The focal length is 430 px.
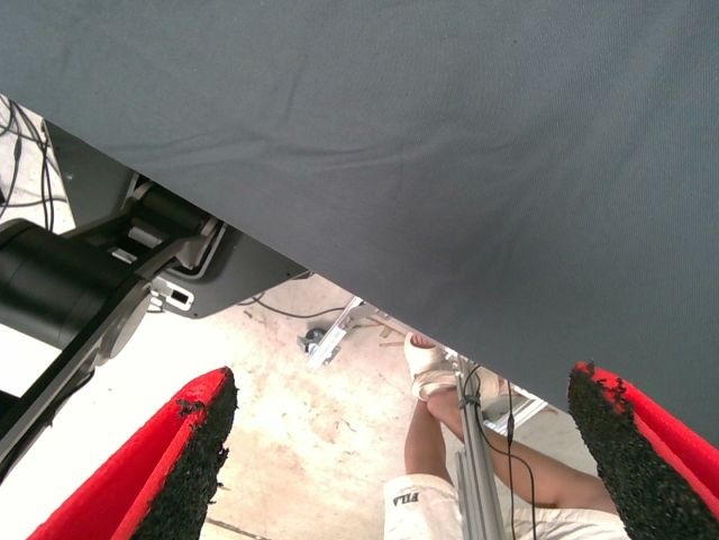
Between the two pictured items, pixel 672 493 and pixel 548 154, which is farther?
pixel 548 154

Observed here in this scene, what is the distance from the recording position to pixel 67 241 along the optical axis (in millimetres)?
545

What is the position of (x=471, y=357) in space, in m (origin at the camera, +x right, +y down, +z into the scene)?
(0.082, 0.072, 0.334)

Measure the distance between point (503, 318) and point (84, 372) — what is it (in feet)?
1.563

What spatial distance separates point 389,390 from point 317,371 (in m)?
0.282

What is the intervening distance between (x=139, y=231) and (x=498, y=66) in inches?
30.22

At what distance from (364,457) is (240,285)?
1.138m

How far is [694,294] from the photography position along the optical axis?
30.2 centimetres

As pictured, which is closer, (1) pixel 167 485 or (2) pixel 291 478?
(1) pixel 167 485

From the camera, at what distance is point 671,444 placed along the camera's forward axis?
0.071 meters

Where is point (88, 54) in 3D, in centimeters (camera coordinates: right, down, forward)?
(-15.8, -11.9, 24.3)

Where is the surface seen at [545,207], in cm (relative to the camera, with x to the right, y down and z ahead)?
(11.6, -3.7, 27.8)

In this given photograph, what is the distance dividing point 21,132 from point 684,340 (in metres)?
1.536

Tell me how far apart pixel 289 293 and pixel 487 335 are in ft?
3.772

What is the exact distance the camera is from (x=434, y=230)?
0.943 ft

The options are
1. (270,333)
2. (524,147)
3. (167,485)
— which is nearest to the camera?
(167,485)

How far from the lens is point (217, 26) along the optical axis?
235mm

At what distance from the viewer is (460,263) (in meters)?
0.298

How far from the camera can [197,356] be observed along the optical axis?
154.5cm

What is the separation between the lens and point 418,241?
292 mm

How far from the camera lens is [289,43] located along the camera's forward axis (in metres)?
0.238

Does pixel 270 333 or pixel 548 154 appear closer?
pixel 548 154

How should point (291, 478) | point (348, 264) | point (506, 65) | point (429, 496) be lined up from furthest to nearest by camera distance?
point (291, 478)
point (429, 496)
point (348, 264)
point (506, 65)
